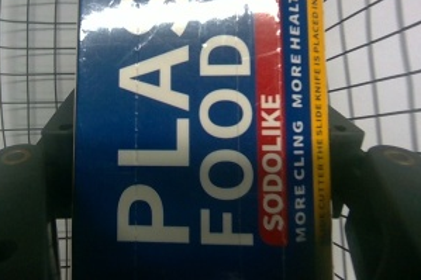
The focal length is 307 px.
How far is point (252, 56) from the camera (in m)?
0.070
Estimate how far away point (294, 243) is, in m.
0.066
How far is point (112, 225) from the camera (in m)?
0.069
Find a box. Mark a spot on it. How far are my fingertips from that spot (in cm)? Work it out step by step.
Where the fingertips would meet: at (195, 116), depth ≈ 11.2 cm
Box: at (200, 112), depth ≈ 7.0 cm
Ahead = object depth − fingertip depth = 7.0 − 11.2 = -4.2 cm
Right of the fingertips ≈ -0.2 cm
Down from the fingertips ≈ -0.2 cm
Distance = √(ahead² + right² + down²) = √((-4.2)² + (-0.2)² + (-0.2)²) = 4.2 cm
